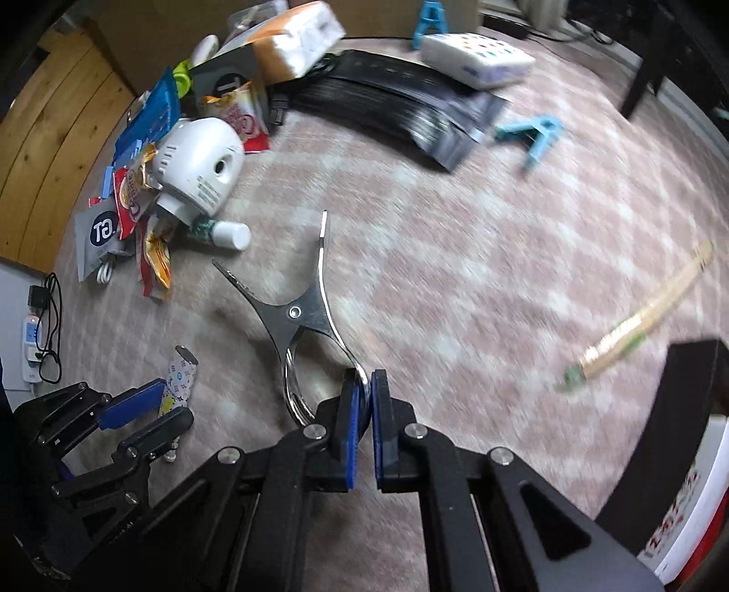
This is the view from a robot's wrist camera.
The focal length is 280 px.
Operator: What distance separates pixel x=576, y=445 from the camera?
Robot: It's 11.2 cm away.
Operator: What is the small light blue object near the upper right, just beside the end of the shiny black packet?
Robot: It looks like a light blue plastic clip or clothes peg.
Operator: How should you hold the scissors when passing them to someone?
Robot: Blades closed, handles towards the person
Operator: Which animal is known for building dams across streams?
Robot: The beaver
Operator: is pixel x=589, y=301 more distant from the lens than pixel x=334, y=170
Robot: No
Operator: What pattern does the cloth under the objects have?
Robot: A pale checked pattern
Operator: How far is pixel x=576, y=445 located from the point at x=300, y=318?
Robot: Roughly 16.6 cm in a straight line.
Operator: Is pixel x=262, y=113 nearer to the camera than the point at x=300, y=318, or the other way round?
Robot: It looks like the point at x=300, y=318 is nearer.
